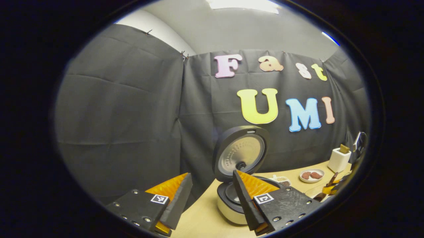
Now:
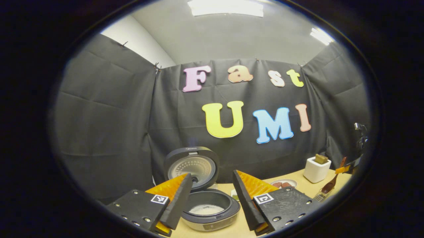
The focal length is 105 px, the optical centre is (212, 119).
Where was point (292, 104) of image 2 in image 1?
[319, 96]
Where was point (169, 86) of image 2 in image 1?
[199, 72]
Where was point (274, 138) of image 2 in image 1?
[304, 127]
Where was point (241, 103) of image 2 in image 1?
[276, 90]
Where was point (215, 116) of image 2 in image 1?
[250, 102]
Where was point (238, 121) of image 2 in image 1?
[273, 108]
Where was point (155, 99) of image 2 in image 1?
[186, 84]
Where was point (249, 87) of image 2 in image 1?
[281, 76]
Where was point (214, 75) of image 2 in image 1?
[246, 63]
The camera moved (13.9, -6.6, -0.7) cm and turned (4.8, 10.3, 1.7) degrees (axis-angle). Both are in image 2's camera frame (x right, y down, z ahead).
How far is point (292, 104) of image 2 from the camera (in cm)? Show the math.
Same point in image 1: (319, 96)
Lens distortion: too large to triangulate
Estimated depth: about 84.3 cm
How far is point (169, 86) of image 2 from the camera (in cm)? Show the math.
Same point in image 1: (199, 72)
Lens distortion: too large to triangulate
Estimated depth: about 101.9 cm
